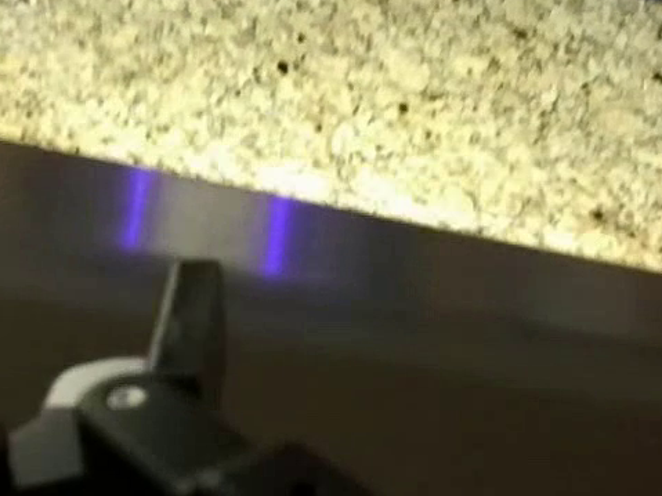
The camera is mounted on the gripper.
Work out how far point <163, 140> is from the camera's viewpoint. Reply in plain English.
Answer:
From where the picture was taken, point <163, 140> is about 79.3 cm away.
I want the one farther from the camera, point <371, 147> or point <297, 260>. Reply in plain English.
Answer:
Between point <371, 147> and point <297, 260>, the object deeper in the scene is point <371, 147>.
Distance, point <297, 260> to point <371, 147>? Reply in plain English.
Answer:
The actual distance between point <297, 260> and point <371, 147> is close to 56.0 cm.
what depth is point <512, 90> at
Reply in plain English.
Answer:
In camera coordinates, point <512, 90> has a depth of 86.5 cm.
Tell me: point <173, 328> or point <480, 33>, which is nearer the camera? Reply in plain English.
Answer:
Between point <173, 328> and point <480, 33>, the lens is nearest to point <173, 328>.
